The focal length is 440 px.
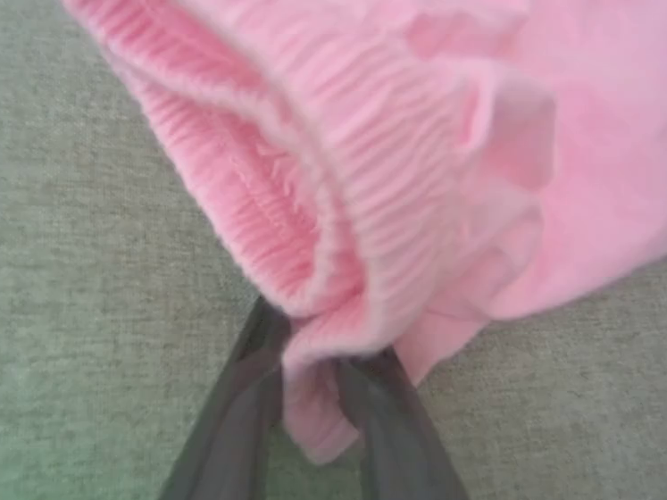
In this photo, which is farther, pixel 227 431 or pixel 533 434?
pixel 533 434

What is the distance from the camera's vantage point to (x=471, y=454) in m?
0.10

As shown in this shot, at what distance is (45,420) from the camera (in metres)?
0.08

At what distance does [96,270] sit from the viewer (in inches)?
3.41

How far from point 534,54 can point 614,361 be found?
81 millimetres

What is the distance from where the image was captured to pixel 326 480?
0.09m

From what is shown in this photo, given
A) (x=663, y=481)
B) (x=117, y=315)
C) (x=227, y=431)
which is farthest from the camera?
(x=663, y=481)

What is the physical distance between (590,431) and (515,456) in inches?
0.86

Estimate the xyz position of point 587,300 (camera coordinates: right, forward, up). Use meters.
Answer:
(0.066, 0.116, -0.013)

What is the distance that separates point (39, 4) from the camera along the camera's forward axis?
0.11m

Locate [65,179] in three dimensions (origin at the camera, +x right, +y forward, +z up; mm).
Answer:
(-56, 91, 15)

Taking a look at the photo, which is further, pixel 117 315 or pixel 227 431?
pixel 117 315

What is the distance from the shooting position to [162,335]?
8.6cm

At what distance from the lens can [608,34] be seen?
11.8 cm

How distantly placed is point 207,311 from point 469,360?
2.32 inches

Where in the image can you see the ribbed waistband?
(331, 161)

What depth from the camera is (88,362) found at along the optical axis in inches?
3.22

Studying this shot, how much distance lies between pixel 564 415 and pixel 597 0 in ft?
0.38
